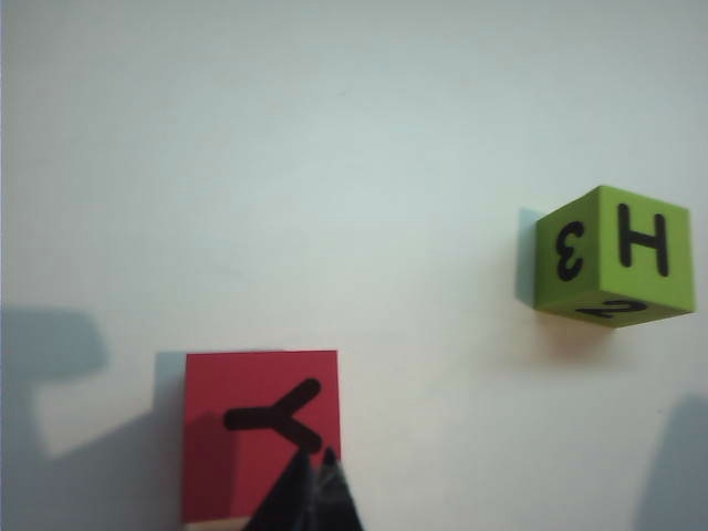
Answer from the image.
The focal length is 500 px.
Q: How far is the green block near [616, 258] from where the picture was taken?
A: 8.7 in.
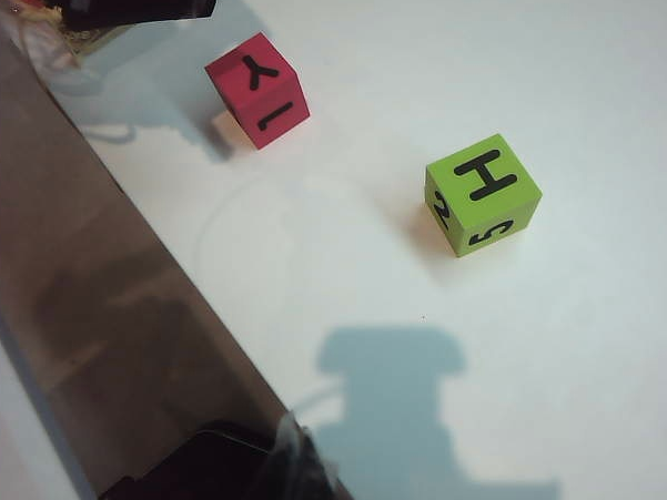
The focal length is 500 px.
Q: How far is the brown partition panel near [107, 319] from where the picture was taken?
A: 47.2 in.
